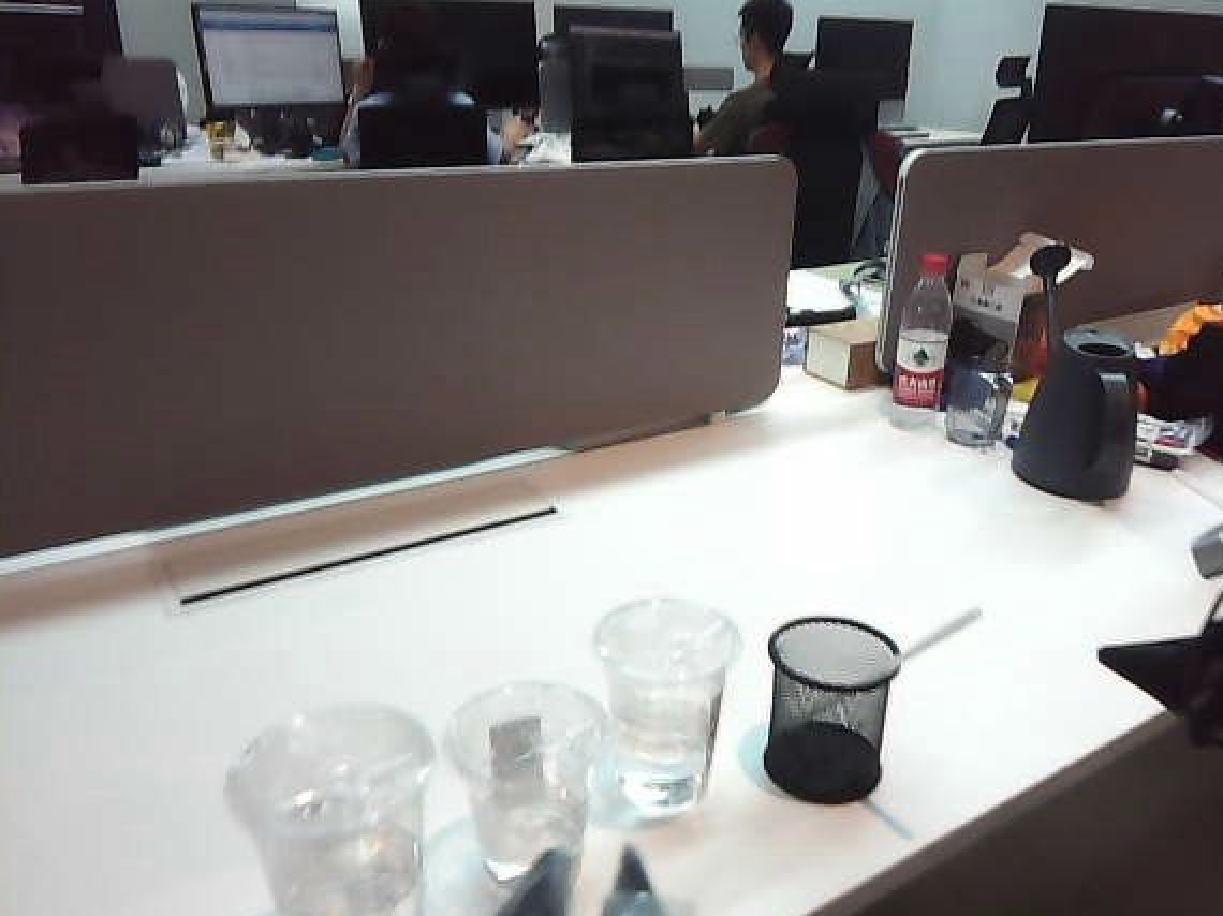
Before I go further, how long is the holder in cm? No need to be exact.
Answer: 13
What's the actual width across the holder in cm? No need to be exact.
Answer: 8
i need the depth for the straw
Report lengths in cm. No need to be exact.
Answer: 79
Between the small coffee cup and the holder, which is further from where the shot was taken?
Answer: holder
